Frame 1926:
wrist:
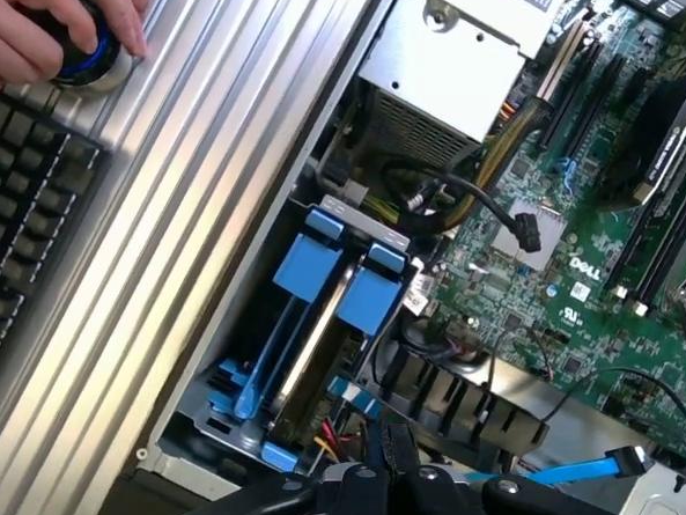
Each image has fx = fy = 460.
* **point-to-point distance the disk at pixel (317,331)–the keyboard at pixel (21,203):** 25.9 cm
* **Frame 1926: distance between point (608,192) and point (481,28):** 17.4 cm
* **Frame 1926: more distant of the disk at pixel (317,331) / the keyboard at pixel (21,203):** the keyboard
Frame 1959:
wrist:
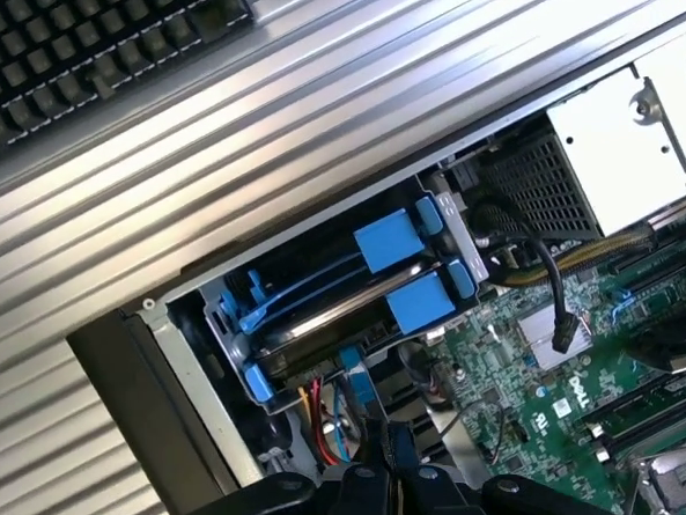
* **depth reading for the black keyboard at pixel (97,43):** 32.0 cm
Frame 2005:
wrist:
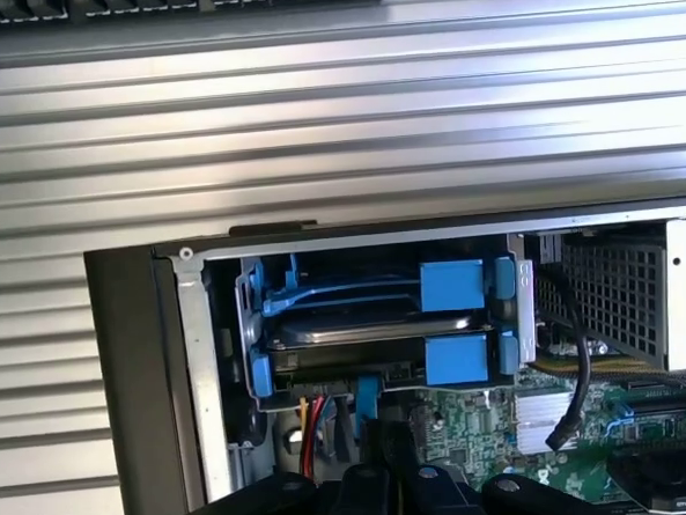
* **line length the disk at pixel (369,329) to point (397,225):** 5.0 cm
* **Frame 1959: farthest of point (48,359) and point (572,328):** point (48,359)
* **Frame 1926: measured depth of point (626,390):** 35.0 cm
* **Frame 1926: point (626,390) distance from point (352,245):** 27.7 cm
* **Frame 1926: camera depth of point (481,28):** 20.0 cm
